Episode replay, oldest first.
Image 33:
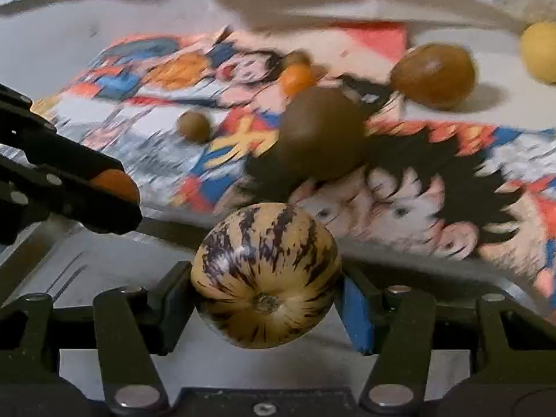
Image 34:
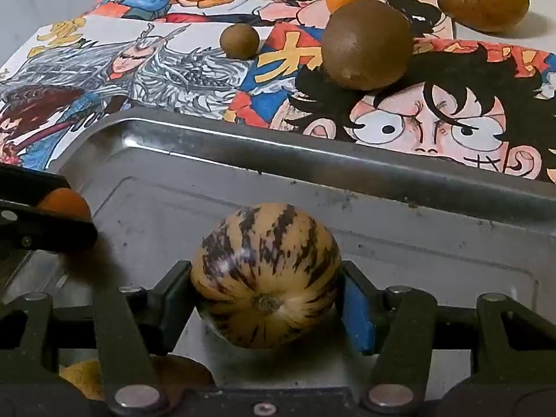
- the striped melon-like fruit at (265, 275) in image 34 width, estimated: 4.8 cm
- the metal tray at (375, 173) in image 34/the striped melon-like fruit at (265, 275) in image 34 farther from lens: the metal tray
